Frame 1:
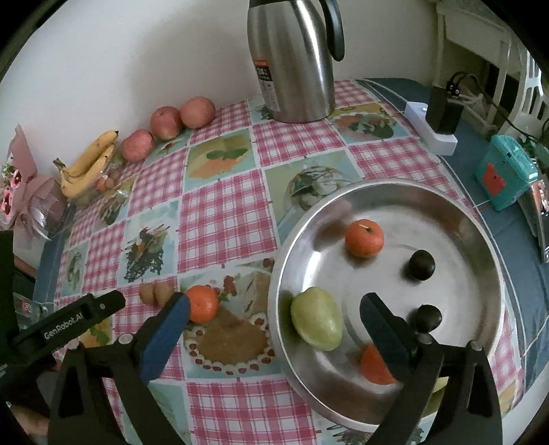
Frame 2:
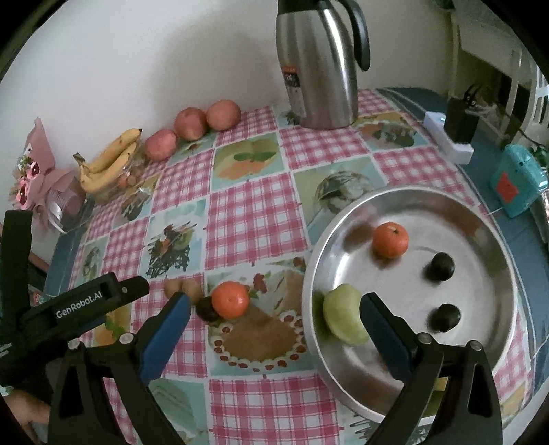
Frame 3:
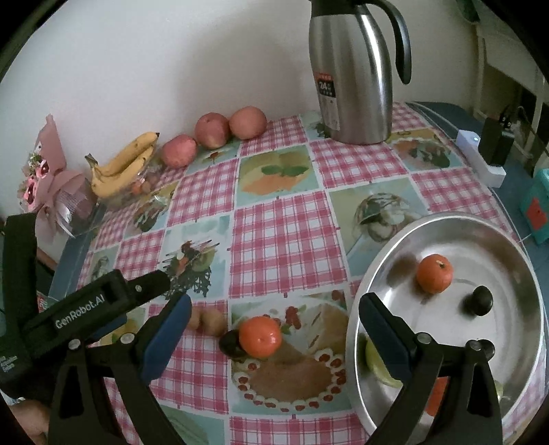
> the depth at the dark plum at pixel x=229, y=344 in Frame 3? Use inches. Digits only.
6.5
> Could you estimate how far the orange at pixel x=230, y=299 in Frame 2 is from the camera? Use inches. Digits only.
7.2
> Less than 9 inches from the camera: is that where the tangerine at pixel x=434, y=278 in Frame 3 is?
yep
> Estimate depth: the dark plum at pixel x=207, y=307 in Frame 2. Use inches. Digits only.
7.6
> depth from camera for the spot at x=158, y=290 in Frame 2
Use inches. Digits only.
9.4
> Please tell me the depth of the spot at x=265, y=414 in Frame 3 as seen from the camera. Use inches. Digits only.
5.3
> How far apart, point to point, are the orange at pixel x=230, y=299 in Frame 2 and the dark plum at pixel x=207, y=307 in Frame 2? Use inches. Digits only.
1.3
